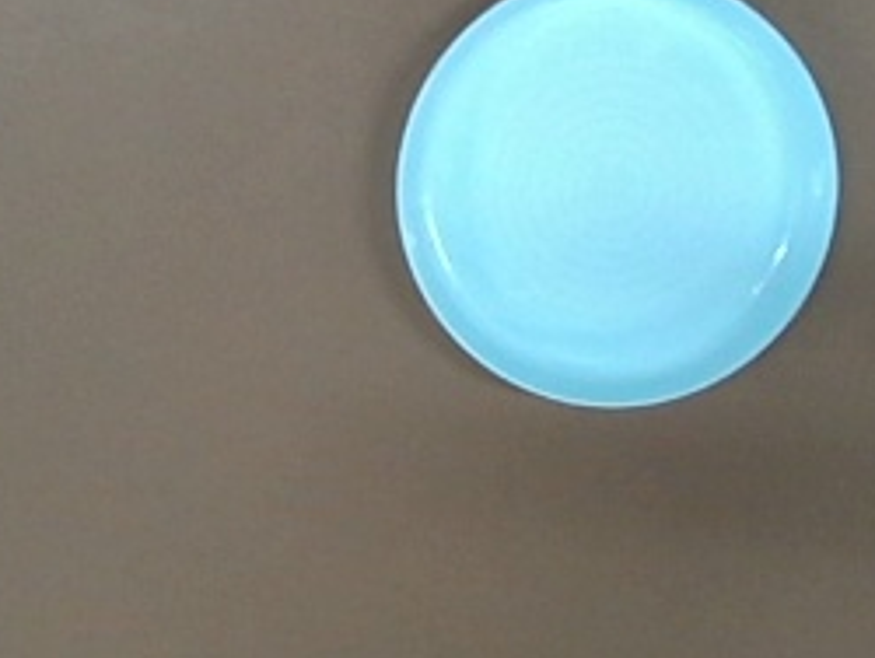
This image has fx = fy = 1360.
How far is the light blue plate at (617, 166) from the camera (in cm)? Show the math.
Real span ~ 18.8 cm
Opposite edges: (463, 33), (773, 342)
Span in the image = sqrt((773 - 463)**2 + (342 - 33)**2) = 438 px
Distance from the camera = focal length * real span / span in the image = 1360 * 18.8 / 438 = 58.4 cm
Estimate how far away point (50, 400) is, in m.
0.588
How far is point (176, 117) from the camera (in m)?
0.574
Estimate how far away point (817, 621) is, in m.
0.621
